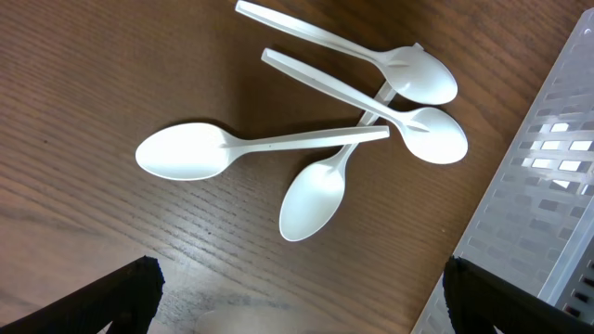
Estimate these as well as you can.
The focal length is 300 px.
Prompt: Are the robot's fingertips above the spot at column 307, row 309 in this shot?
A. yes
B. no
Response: A

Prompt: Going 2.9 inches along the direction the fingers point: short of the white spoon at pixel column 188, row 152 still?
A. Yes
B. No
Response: A

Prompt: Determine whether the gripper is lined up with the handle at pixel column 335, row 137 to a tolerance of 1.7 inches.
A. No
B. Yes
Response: B

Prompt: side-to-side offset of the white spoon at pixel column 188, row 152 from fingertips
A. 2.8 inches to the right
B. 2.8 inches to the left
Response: B

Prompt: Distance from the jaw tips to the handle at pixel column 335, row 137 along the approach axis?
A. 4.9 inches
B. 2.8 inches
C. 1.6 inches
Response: A

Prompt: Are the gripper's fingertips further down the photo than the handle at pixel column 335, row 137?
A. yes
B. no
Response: A

